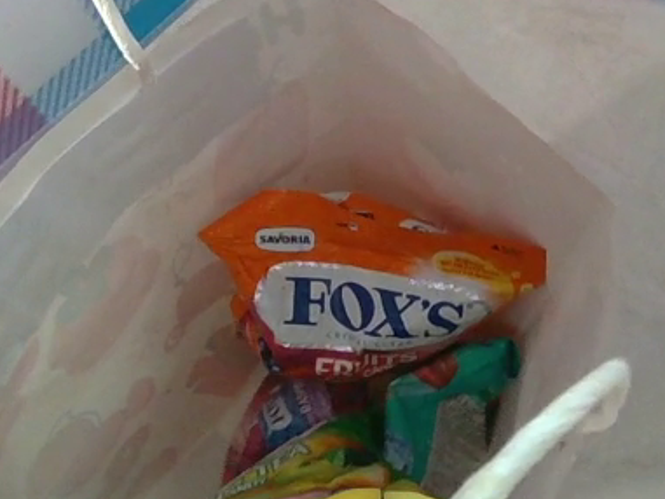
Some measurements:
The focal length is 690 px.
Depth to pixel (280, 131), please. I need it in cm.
26.3 centimeters
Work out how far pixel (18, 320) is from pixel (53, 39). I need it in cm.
42.3 centimeters
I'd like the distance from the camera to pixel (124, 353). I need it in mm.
300 millimeters
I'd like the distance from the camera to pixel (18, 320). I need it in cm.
23.9 centimeters
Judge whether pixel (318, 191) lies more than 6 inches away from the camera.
yes
